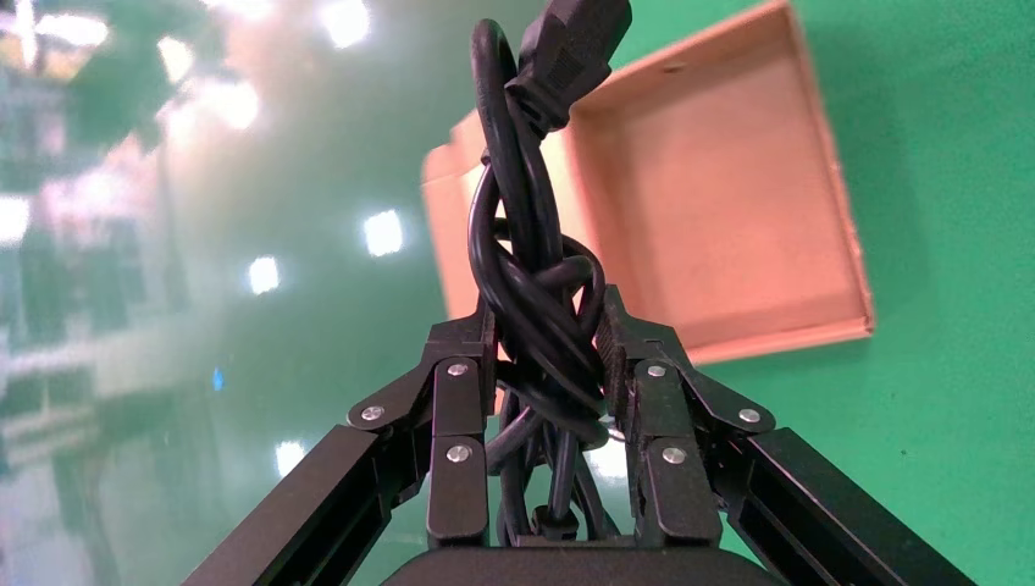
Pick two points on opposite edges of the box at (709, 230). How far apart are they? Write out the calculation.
Actual size ~ 23.3 cm
Edges: (663, 49), (742, 355)
Apparent size = sqrt((742 - 663)**2 + (355 - 49)**2) = 316 px
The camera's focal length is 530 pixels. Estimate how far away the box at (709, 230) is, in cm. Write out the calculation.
Depth = focal length * actual size / apparent size = 530 * 23.3 / 316 = 39.1 cm
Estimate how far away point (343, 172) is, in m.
0.637
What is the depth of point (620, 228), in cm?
44.7
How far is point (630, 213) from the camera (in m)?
0.443
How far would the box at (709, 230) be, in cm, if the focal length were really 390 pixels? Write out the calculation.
Depth = focal length * actual size / apparent size = 390 * 23.3 / 316 = 28.8 cm
